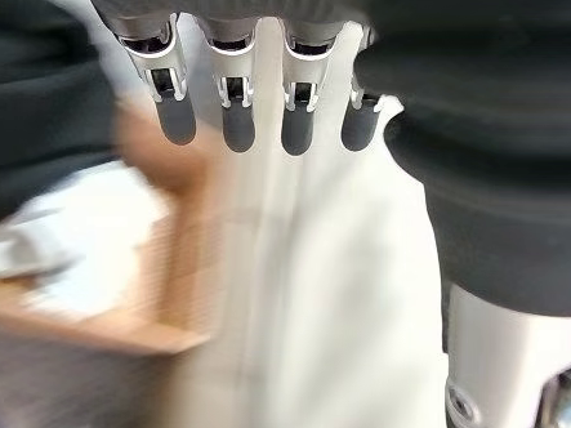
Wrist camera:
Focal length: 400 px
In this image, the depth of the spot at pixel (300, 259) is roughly 484 millimetres.
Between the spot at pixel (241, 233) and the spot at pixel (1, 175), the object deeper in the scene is the spot at pixel (241, 233).
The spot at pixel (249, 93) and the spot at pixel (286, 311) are 335 millimetres apart.
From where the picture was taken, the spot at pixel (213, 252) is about 494 millimetres away.
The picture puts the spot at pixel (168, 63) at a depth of 134 millimetres.
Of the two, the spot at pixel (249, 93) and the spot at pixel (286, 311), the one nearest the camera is the spot at pixel (249, 93).
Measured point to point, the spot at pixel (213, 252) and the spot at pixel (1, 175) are 235 millimetres apart.
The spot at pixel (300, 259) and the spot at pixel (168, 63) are 371 millimetres apart.
